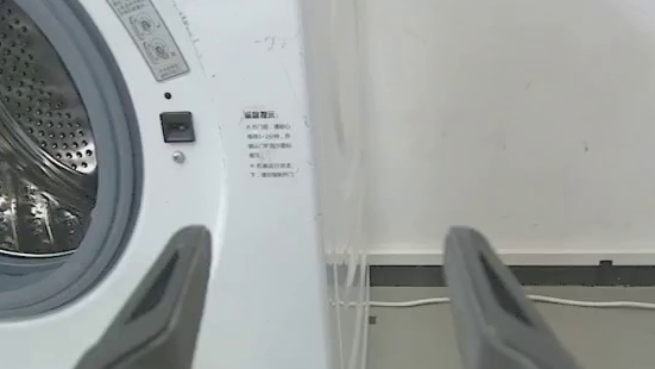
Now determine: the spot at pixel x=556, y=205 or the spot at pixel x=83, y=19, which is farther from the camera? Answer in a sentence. Comparing the spot at pixel x=556, y=205 with the spot at pixel x=83, y=19, the object at greater depth is the spot at pixel x=556, y=205.
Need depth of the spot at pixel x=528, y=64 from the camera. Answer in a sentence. The picture puts the spot at pixel x=528, y=64 at a depth of 0.890 m.
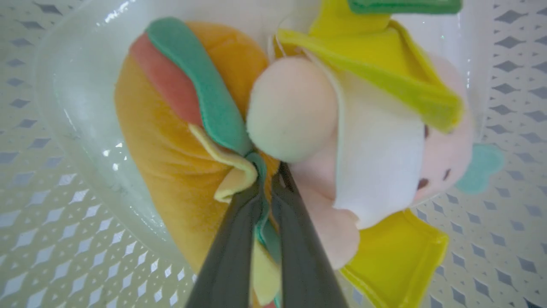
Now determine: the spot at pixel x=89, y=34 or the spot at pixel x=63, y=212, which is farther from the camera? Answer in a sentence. Comparing the spot at pixel x=89, y=34 with the spot at pixel x=63, y=212, the object at greater depth is the spot at pixel x=63, y=212.
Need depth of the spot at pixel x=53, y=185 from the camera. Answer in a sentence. The picture puts the spot at pixel x=53, y=185 at a depth of 0.125 m.
